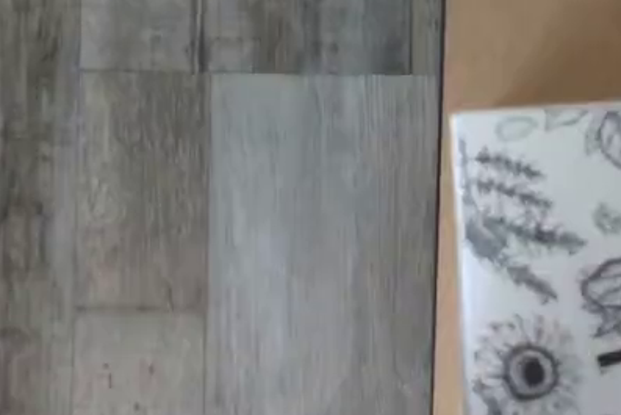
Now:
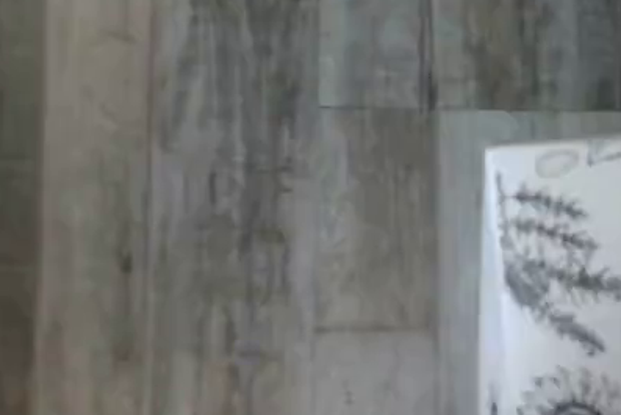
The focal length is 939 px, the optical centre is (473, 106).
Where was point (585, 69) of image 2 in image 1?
[371, 29]
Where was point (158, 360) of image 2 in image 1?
out of view
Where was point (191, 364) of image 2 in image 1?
out of view
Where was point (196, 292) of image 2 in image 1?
out of view
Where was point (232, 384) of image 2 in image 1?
out of view
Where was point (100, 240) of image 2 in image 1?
out of view
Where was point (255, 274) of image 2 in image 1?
[12, 248]
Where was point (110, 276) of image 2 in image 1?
out of view
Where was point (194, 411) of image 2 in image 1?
out of view
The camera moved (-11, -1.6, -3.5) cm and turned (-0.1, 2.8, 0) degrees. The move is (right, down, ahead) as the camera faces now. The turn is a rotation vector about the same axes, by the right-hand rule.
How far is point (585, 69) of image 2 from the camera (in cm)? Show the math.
Match in image 1: (371, 29)
Lens distortion: small
With the camera's turn undone = (371, 29) rotated by (0.1, -2.8, 0) degrees = (324, 27)
Parallax in x = 324 - 585 = -261 px
Pixels from centre = 324 - 473 = -149 px
Depth = (focal length × move right - pixels from centre × move ahead) / parallax = (939 × (-11) - (-149) × (-3.5)) / (-261) = (-10329 - 521.5) / (-261) = -10850.5 / (-261) = 41.6 cm
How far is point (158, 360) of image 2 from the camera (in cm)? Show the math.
Match in image 1: out of view, so can't triangulate
Estimated depth ≈ 40.8 cm
